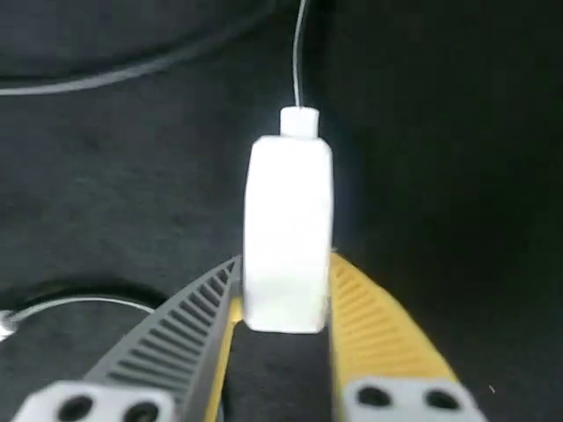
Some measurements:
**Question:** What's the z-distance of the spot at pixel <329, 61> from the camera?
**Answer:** 10.4 centimeters

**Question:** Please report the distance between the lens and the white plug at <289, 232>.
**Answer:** 10.8 centimeters

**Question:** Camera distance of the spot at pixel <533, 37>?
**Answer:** 10.0 centimeters

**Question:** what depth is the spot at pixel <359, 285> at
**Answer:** 10.9 centimeters

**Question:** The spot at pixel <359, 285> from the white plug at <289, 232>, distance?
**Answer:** 2.4 centimeters

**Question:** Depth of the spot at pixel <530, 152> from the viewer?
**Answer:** 11.5 centimeters

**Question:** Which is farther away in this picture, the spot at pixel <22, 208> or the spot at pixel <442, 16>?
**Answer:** the spot at pixel <22, 208>

